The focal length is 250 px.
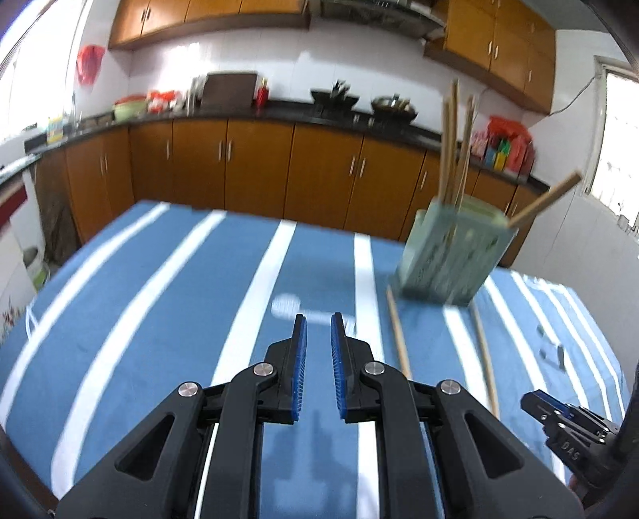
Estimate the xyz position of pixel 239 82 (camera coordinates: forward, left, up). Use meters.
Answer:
(1.425, 0.597, 1.327)

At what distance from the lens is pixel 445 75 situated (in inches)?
53.80

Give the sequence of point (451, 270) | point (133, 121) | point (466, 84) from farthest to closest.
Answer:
point (466, 84) → point (133, 121) → point (451, 270)

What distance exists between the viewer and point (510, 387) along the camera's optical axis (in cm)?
21.1

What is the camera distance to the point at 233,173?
134.6 centimetres

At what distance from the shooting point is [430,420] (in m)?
0.061

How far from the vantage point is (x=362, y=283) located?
0.341 metres

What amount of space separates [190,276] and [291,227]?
20.2 centimetres

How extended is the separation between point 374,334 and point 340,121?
1.305 m

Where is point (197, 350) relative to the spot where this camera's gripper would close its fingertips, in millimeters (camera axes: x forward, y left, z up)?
(80, 119, -55)

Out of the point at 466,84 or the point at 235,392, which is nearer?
the point at 235,392

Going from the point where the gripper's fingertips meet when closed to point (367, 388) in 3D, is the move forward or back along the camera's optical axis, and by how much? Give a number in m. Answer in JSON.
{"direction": "back", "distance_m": 0.058}

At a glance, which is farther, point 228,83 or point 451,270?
point 228,83

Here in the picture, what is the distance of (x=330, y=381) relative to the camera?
0.212 m

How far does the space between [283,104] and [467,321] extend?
1.845m

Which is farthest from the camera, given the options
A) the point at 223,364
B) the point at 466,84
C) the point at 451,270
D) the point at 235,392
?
the point at 466,84

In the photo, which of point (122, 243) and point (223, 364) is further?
point (122, 243)

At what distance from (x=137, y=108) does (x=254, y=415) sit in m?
2.222

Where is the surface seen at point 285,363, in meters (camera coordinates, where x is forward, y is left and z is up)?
(0.084, 0.012, -0.038)

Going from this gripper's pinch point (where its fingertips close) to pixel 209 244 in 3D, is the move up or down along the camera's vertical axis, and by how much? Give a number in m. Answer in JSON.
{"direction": "up", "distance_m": 0.058}

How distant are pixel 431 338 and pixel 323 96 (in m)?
1.471

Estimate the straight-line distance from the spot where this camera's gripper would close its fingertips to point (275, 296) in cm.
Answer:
17.1

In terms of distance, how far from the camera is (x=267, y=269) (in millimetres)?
332

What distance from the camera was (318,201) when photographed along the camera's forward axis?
1460 millimetres

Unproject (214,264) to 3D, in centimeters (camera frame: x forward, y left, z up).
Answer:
(32.1, 14.5, -0.7)

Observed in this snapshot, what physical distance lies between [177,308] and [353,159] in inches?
50.24

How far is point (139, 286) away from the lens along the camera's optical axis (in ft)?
0.834
